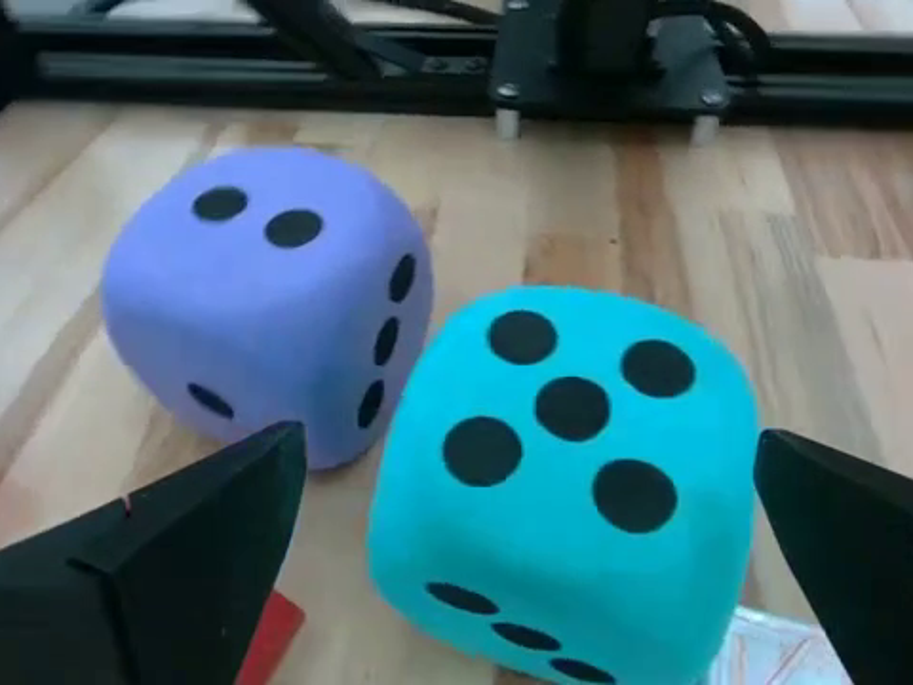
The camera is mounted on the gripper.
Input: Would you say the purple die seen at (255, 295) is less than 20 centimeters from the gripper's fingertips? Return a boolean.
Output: true
